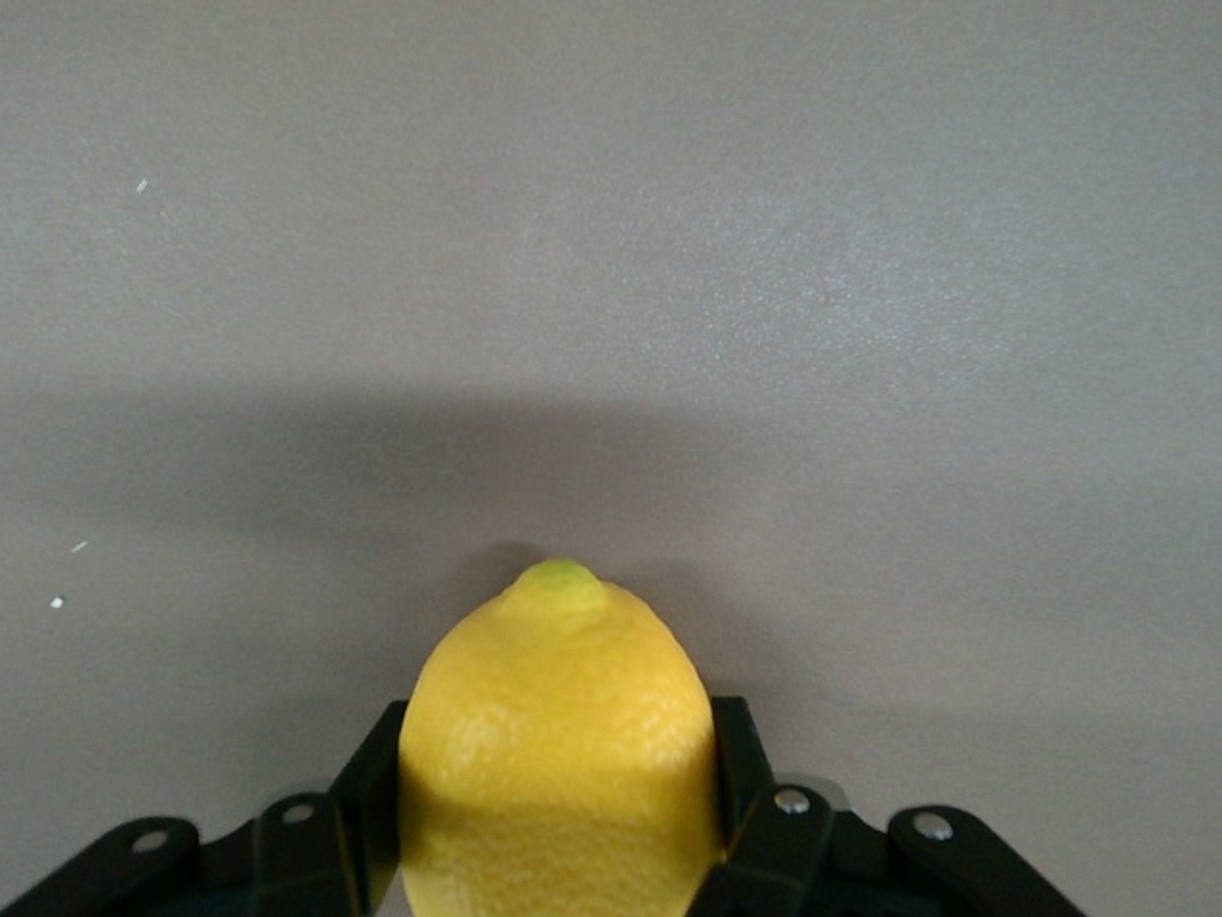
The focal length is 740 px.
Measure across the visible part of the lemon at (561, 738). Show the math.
Actual size ~ 5.5 cm
Endpoints: (401, 738), (713, 738)
Apparent size = 713 - 401 = 312 px
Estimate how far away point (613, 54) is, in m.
0.154
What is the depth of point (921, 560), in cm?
16.5
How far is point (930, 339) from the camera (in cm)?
15.9
